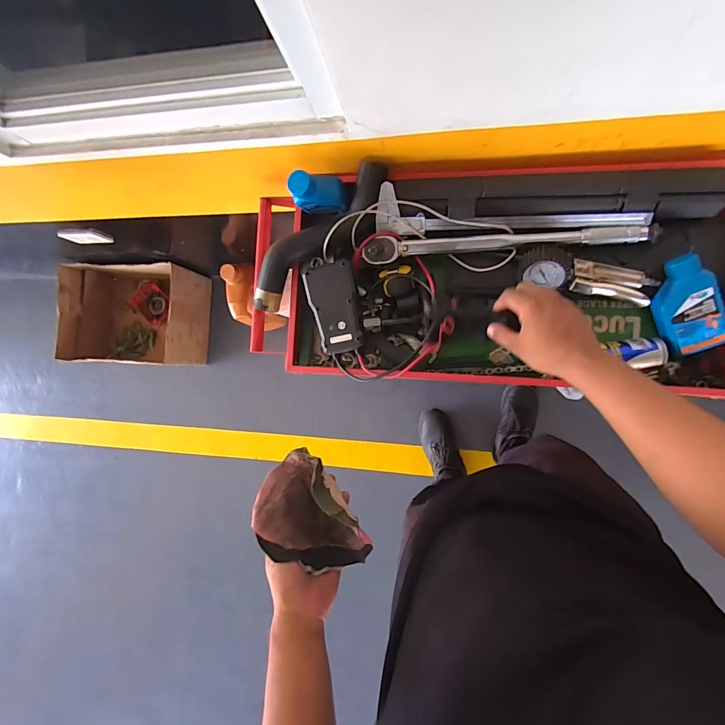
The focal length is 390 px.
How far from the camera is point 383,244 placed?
0.648 metres

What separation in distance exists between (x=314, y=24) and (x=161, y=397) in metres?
1.511

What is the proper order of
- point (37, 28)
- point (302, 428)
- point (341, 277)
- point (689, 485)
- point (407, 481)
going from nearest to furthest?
point (689, 485)
point (341, 277)
point (37, 28)
point (407, 481)
point (302, 428)

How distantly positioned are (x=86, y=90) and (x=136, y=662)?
6.825 feet

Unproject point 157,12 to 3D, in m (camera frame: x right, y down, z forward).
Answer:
(-0.557, -0.952, 1.067)

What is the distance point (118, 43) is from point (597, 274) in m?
1.304

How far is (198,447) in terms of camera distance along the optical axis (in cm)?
157.3

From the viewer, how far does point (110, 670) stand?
1.706 metres

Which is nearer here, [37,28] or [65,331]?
[37,28]

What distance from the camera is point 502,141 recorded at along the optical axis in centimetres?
58.0

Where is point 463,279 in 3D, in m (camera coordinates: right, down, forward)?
(0.169, -0.139, 0.658)

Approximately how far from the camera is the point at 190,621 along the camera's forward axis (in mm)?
1618

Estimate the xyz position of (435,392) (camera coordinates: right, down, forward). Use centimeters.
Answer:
(26.2, 10.7, 141.1)

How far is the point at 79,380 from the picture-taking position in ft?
5.360

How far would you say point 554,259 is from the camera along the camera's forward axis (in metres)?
0.569

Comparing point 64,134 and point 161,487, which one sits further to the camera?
point 161,487

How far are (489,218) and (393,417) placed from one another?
0.980 metres

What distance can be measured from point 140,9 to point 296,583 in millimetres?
1419

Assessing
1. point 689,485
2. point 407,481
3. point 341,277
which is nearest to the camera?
point 689,485

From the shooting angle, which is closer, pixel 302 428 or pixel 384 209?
pixel 384 209

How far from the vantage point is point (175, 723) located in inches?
63.75

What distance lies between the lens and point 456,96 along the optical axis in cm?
50.8

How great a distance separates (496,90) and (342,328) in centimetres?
38.6
